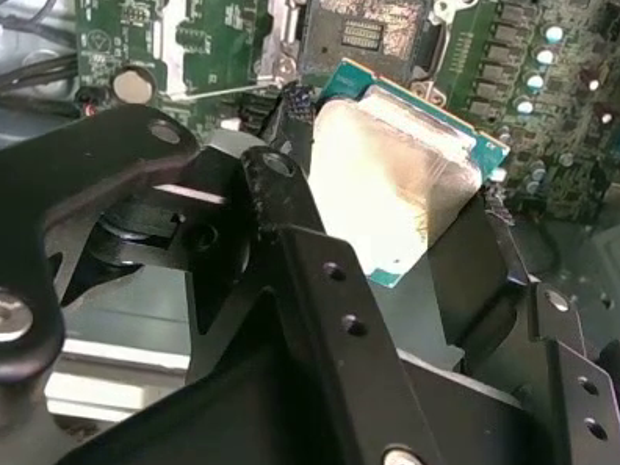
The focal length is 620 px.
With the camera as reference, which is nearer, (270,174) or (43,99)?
(270,174)

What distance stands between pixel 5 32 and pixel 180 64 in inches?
4.97

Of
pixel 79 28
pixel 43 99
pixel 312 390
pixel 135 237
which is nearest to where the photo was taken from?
pixel 312 390

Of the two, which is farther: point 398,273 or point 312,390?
point 398,273

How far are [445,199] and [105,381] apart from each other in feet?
0.548

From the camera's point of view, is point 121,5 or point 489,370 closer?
point 489,370

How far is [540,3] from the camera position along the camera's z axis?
29.2 cm

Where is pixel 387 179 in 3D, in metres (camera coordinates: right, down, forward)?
(0.018, -0.012, 0.144)

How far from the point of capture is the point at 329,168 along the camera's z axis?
14.3cm

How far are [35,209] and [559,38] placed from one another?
280 mm

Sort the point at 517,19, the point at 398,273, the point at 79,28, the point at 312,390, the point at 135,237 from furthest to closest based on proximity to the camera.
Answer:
1. the point at 79,28
2. the point at 517,19
3. the point at 398,273
4. the point at 135,237
5. the point at 312,390

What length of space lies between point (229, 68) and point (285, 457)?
0.924 ft

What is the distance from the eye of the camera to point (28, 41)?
341 millimetres

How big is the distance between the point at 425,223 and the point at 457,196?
0.011m

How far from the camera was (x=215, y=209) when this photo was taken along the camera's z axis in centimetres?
10.6

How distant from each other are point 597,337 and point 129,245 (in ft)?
0.841

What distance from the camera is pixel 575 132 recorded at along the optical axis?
1.089 ft

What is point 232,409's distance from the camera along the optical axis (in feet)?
0.230

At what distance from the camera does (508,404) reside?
9.0 cm

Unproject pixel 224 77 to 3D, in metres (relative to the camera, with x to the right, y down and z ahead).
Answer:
(-0.045, -0.082, 0.327)

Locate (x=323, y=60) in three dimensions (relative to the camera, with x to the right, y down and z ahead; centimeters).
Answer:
(0.7, -8.8, 31.4)

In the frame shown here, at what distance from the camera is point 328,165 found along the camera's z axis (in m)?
0.142

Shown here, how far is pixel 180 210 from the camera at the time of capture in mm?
104
